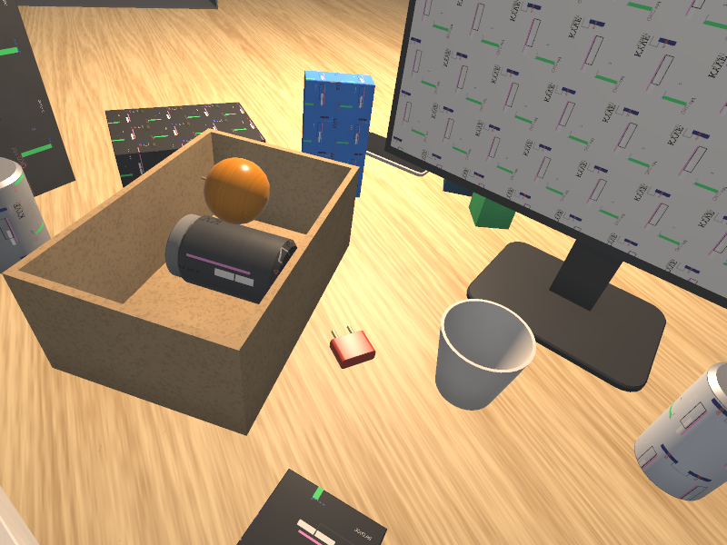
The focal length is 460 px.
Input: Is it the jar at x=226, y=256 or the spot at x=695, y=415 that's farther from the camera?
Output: The jar at x=226, y=256
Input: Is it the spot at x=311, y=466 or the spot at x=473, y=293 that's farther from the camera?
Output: The spot at x=473, y=293
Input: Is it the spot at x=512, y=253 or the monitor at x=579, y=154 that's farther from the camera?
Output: The spot at x=512, y=253
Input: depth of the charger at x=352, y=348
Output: Approximately 47.3 centimetres
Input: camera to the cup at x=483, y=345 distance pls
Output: Approximately 47.7 centimetres
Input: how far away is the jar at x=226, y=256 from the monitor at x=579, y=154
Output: Approximately 38.5 centimetres
